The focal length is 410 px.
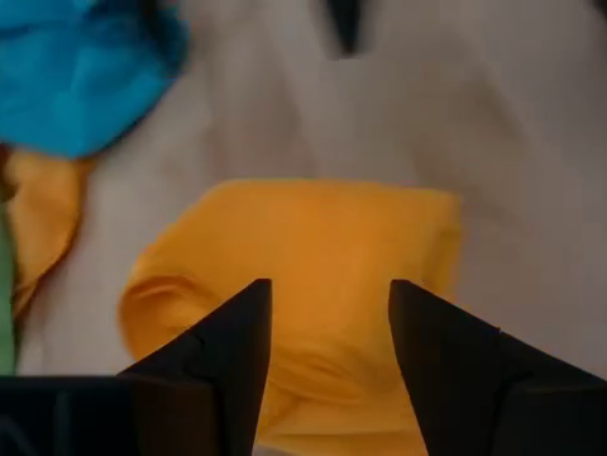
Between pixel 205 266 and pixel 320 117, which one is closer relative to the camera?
pixel 205 266

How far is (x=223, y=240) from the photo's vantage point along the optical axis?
176 mm

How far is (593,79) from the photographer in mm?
182

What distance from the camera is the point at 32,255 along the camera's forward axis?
0.803ft

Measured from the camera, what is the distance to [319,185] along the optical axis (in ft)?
0.594

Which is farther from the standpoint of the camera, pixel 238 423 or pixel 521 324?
pixel 521 324

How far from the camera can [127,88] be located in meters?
0.261

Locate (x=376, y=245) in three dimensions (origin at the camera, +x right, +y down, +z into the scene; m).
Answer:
(0.028, 0.007, 0.157)

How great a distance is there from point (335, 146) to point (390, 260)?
0.082 m

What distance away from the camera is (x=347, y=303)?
0.148 m

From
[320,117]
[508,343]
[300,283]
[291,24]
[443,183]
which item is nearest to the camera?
[508,343]

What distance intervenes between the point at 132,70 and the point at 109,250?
0.381 feet

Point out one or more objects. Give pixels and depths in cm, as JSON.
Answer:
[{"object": "towel", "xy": [311, 253], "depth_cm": 16.2}]

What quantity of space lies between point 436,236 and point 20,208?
0.805 feet

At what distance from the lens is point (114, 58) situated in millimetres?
255

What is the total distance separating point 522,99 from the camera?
0.623 ft

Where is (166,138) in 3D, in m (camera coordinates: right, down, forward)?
(-0.086, -0.056, 0.258)

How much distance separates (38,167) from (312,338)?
0.226m
